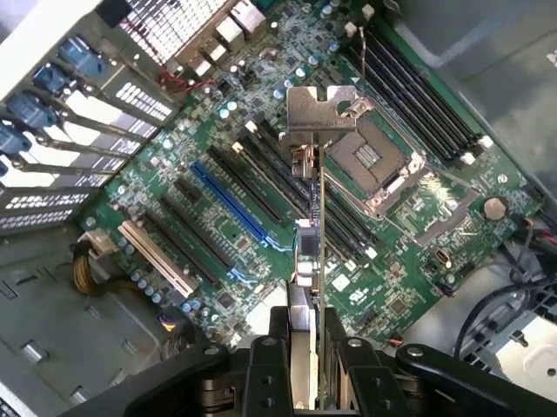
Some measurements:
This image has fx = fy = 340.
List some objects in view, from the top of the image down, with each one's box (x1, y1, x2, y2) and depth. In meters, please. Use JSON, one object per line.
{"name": "green motherboard", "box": [79, 0, 540, 345], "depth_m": 0.246}
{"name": "black cable", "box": [537, 210, 557, 235], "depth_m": 0.311}
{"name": "black cable", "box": [498, 244, 526, 275], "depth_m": 0.313}
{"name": "black cable", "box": [453, 275, 557, 360], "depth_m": 0.260}
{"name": "black cable", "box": [507, 290, 537, 323], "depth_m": 0.311}

